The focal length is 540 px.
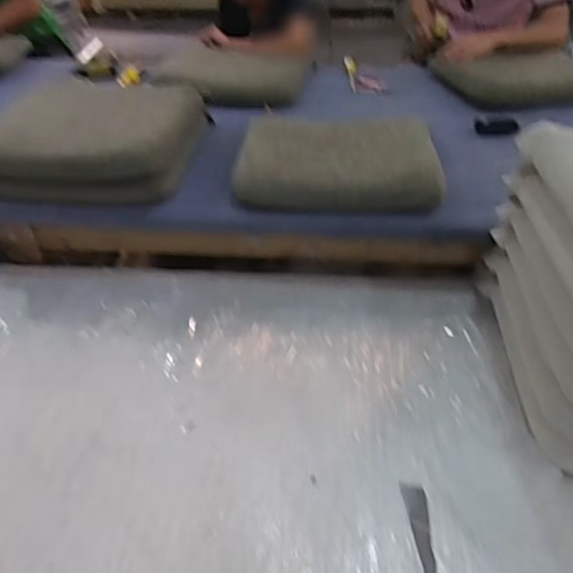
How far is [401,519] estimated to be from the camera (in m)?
0.745

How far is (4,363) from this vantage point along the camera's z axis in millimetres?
961

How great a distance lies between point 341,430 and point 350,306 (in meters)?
0.294

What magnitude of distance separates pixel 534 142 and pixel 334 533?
0.648m

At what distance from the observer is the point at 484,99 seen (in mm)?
1513

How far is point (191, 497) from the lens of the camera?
776mm

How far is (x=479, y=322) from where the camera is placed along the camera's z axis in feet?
3.365

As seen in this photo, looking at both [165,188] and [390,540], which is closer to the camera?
[390,540]

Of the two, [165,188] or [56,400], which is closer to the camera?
[56,400]

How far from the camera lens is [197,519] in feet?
2.466

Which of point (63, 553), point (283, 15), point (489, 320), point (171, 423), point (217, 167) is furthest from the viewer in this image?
point (283, 15)

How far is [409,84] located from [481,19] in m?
0.464

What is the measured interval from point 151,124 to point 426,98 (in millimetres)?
841

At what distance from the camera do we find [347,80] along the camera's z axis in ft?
5.541

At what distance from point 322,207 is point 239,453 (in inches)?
19.86

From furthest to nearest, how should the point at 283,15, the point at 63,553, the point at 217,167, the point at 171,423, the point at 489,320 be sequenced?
the point at 283,15 > the point at 217,167 > the point at 489,320 > the point at 171,423 > the point at 63,553

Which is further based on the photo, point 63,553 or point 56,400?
point 56,400

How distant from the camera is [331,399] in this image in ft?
2.976

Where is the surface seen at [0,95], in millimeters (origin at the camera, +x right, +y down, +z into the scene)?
(-973, -650, 1836)

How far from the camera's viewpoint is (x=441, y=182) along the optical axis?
1.071 meters

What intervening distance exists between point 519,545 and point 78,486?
0.612 m

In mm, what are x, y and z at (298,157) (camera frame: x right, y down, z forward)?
(25, -270, 1126)

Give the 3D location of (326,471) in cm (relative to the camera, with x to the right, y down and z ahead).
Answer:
(6.0, 27.5, 80.2)
